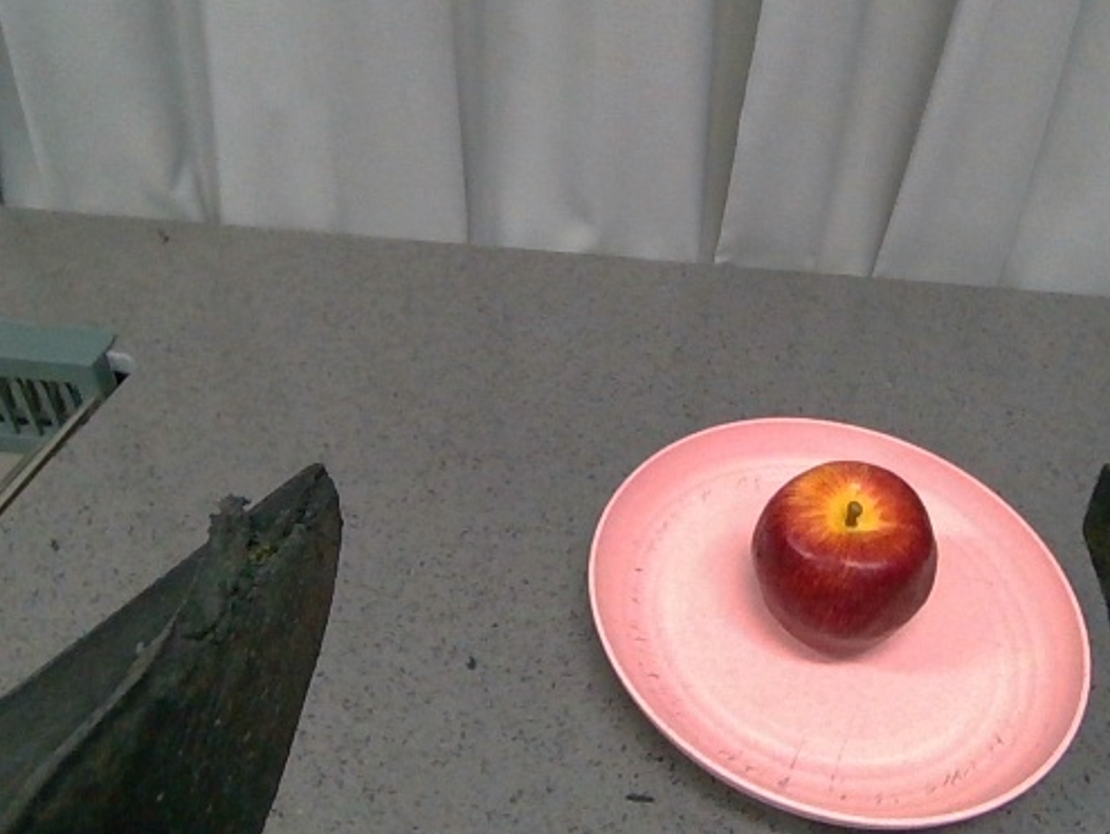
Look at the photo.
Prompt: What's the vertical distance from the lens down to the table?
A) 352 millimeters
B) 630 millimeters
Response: A) 352 millimeters

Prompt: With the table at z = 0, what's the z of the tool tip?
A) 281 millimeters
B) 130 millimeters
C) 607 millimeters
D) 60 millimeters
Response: A) 281 millimeters

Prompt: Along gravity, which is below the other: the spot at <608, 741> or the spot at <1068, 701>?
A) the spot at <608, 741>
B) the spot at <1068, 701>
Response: A) the spot at <608, 741>

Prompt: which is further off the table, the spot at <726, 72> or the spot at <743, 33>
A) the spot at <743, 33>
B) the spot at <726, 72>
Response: A) the spot at <743, 33>

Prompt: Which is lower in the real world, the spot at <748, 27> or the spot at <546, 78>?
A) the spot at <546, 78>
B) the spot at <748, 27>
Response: A) the spot at <546, 78>

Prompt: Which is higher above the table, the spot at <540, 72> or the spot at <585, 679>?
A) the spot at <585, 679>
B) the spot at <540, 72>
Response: B) the spot at <540, 72>

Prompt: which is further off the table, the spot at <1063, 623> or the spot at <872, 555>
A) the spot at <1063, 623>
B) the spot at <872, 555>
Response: B) the spot at <872, 555>

